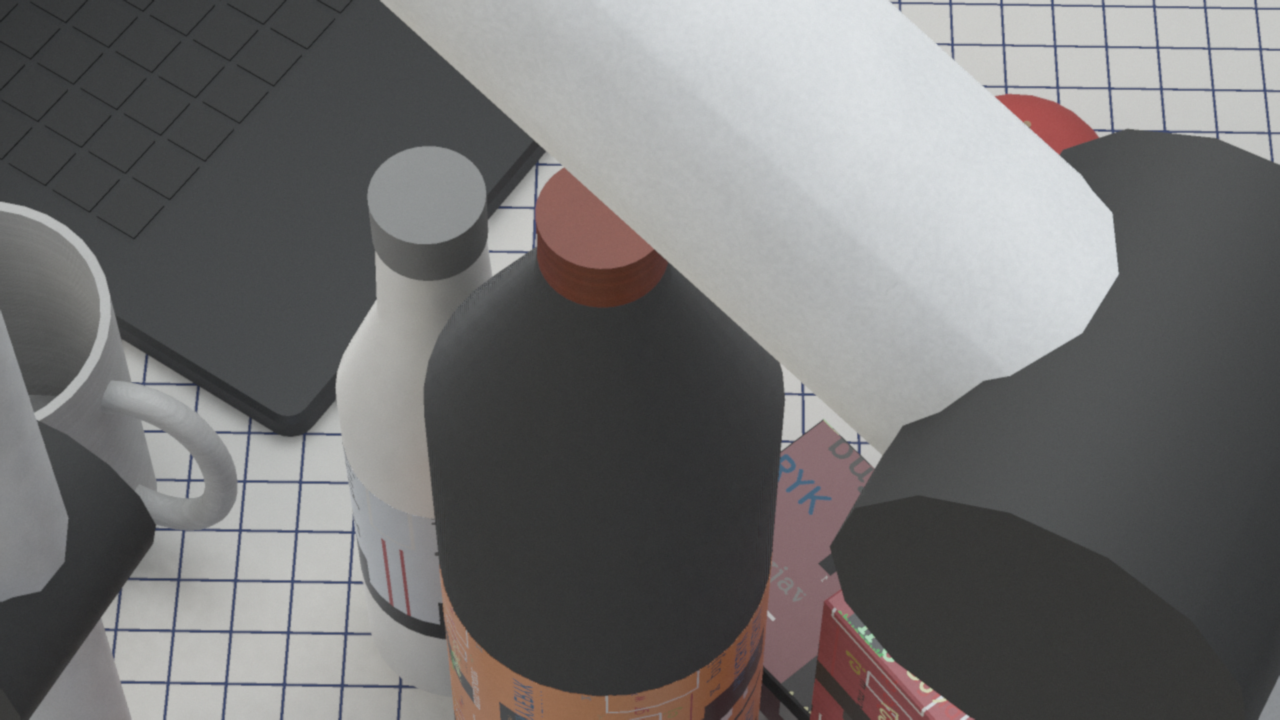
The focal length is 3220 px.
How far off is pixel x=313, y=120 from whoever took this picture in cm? 109.5 cm
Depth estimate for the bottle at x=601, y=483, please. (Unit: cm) 74.9 cm
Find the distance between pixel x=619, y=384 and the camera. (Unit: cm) 73.6 cm
